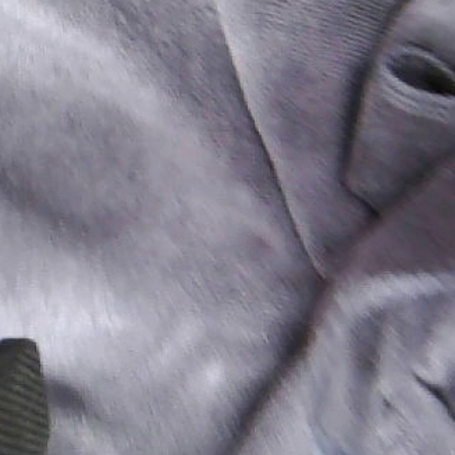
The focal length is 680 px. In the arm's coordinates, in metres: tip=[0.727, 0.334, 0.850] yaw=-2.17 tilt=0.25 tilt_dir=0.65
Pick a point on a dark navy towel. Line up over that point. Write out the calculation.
Dark navy towel: pixel (220, 180)
Where the gripper would land: (369, 250)
Gap right in the image ≈ -0.042 m
Gap up in the image ≈ 0.016 m
Image right, in the arm's axes = (cos(yaw), sin(yaw)) = (cos(-2.17), sin(-2.17)) = (-0.564, -0.826)
Image up, in the arm's axes = (-sin(yaw), cos(yaw)) = (0.826, -0.564)
Move = gap right × image right + gap up × image up = -0.042 × (-0.564, -0.826) + 0.016 × (0.826, -0.564) = (0.037, 0.026) m
Goal = tip + move = (0.727, 0.334) + (0.037, 0.026) = (0.764, 0.360) m
Length of the move = √(0.037² + 0.026²) = 0.045 m
Lined up before the move (within 0.02 m)? 0.045 ≥ 0.02, so no
